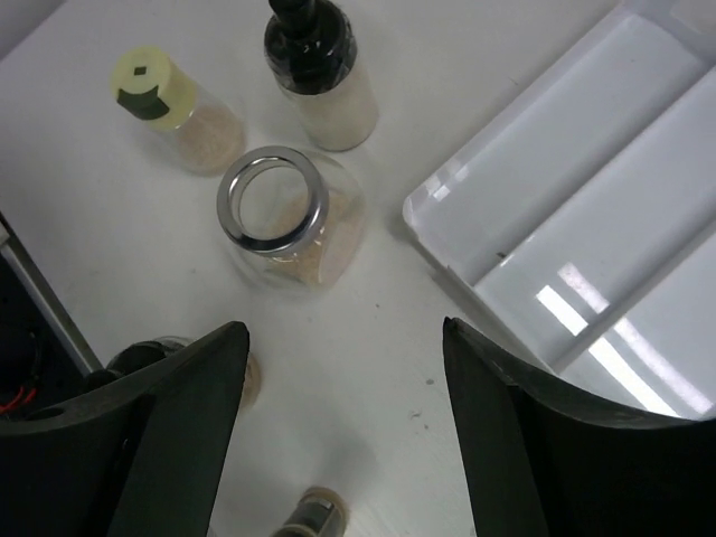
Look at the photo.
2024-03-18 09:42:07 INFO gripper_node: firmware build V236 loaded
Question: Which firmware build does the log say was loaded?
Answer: The log says firmware build V236 was loaded.

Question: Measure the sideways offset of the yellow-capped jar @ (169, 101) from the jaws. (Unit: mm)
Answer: 124 millimetres left

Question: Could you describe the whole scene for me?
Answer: A robot gripper's two dark fingers reach in from the bottom over a pale tabletop. Several small containers stand or lie on the left and near the bottom, some holding a beige substance, and one has a shiny metal rim. A white divided tray fills the right side, with bright light reflecting off it.

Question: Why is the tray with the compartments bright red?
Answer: It isn't red; it's white.

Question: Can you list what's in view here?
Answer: I can see several small containers, a white divided tray, a pale tabletop and the dark gripper fingers.

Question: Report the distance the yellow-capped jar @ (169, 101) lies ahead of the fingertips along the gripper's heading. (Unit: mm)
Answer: 201 millimetres

